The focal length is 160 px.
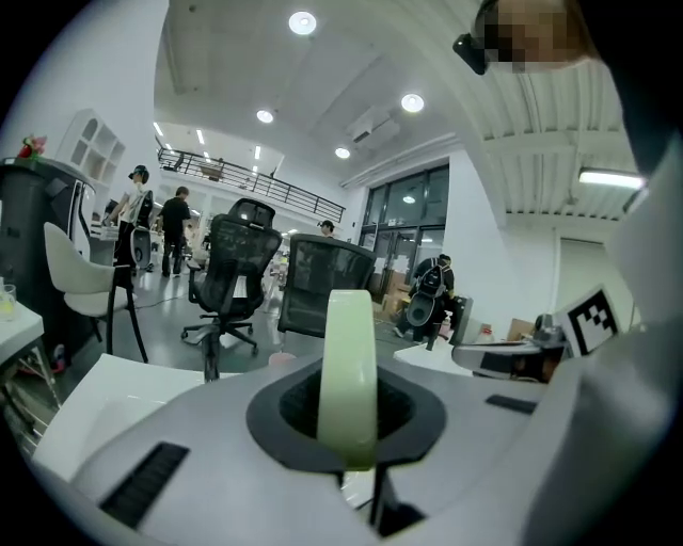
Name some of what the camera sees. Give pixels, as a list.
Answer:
- pale-green slotted plastic soap dish [349, 364]

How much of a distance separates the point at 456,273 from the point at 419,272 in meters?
1.42

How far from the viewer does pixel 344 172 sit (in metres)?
6.49

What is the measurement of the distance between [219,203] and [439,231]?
6.99m

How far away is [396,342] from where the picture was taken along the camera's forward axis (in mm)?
2181

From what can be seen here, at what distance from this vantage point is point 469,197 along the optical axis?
2.87 metres

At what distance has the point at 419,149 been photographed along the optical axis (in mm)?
3789

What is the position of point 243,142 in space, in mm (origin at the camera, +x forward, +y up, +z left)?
(4519, 4949, 3590)

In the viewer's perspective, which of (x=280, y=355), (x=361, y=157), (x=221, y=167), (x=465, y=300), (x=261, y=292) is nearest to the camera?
(x=280, y=355)

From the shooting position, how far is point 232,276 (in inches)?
39.77

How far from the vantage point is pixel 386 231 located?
5.40 meters

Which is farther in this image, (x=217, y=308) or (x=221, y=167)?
(x=221, y=167)

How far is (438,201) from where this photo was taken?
3.97 m

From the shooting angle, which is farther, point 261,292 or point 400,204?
point 400,204

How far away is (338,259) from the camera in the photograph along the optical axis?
87.8cm

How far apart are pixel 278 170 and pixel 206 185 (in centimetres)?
268.8

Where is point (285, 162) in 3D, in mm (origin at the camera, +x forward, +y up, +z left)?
(5522, 4454, 2159)

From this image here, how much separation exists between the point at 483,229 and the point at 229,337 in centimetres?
443.6
